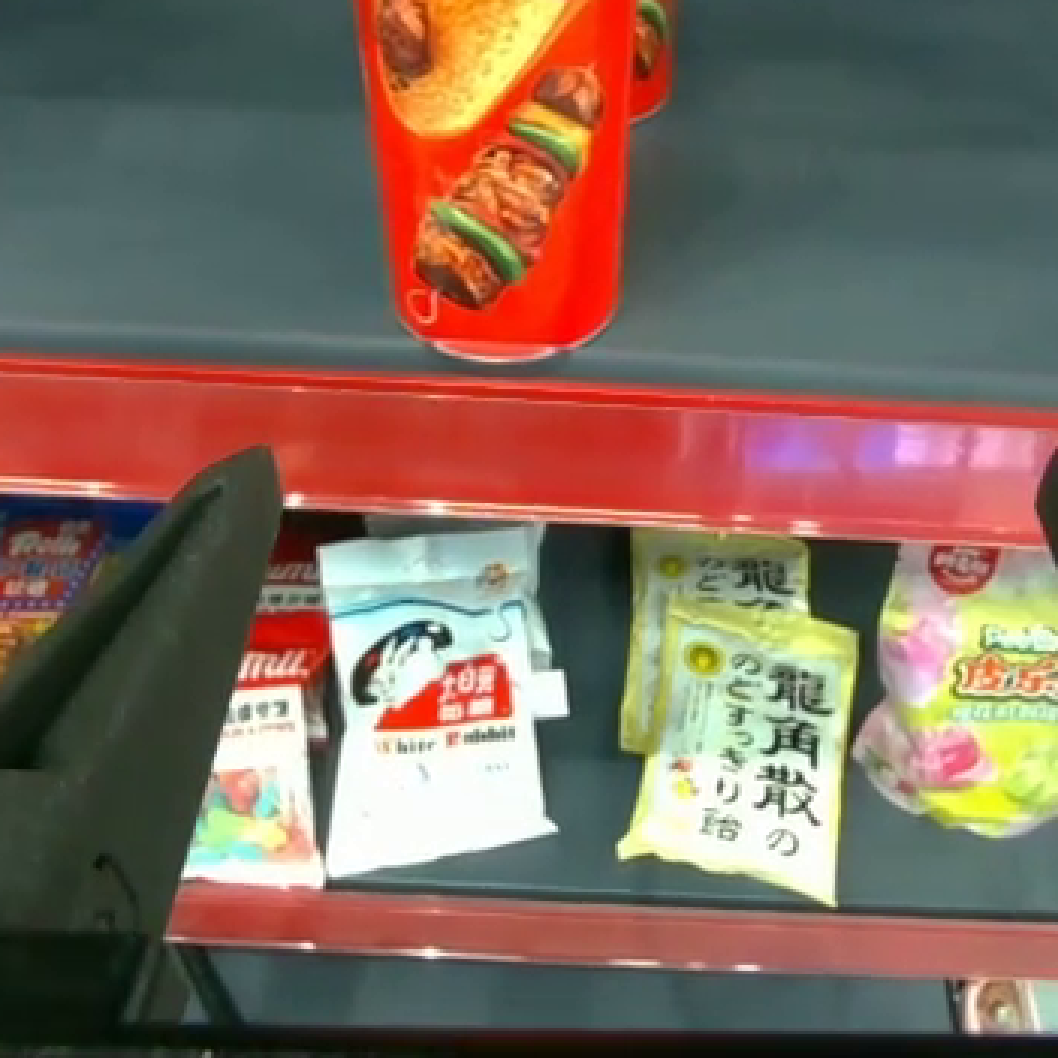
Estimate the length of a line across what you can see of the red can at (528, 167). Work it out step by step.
Actual size: about 6.0 cm
Endpoints: (378, 167), (625, 167)
Size in the image = 625 - 378 = 247 px
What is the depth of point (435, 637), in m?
0.654
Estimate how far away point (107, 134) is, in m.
0.359
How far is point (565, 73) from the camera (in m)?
0.214
